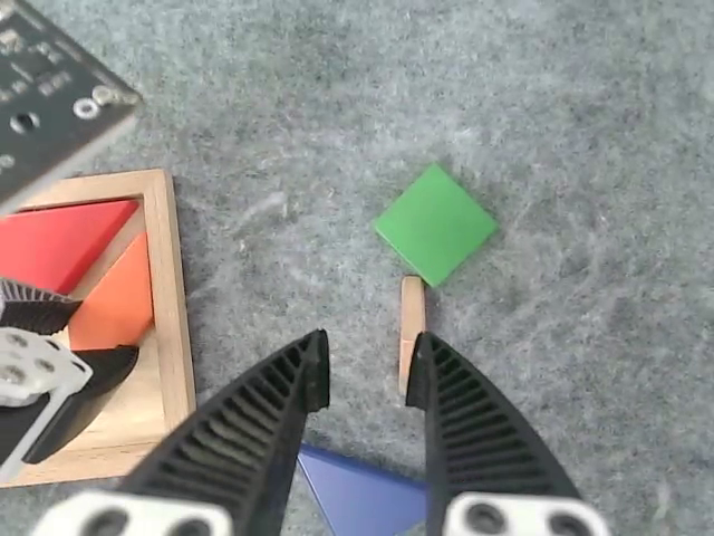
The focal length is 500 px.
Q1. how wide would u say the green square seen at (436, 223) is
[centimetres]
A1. roughly 3.5 cm

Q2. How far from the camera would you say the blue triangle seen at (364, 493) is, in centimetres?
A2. I'd estimate 19.6 cm.

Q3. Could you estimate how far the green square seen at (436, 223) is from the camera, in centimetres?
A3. Approximately 19.8 cm.

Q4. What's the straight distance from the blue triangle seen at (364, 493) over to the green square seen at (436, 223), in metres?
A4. They're about 0.108 m apart.

